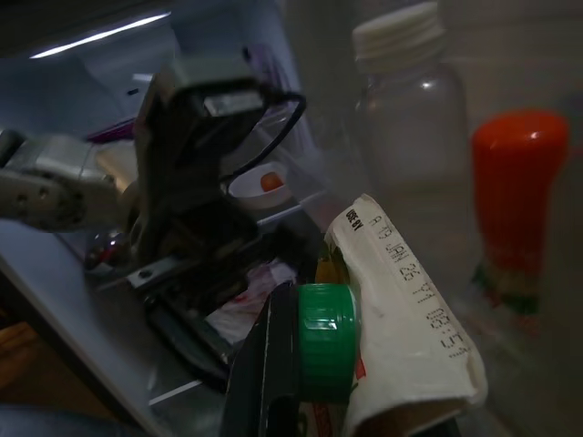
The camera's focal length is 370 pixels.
The green cap at pixel (326, 341) — depth? No need to be exact. -> roughly 0.07 m
The surface at (224, 106) and the surface at (107, 224): which one is nearer to the camera? -> the surface at (224, 106)
What depth would a depth sensor at the camera report for the surface at (332, 333)? No need to be exact. -> roughly 0.07 m
Would you say the surface at (76, 278) lies more than 1 m from where the camera is? -> nope
Let me know the depth of the surface at (291, 43). No need to be exact. -> roughly 0.38 m
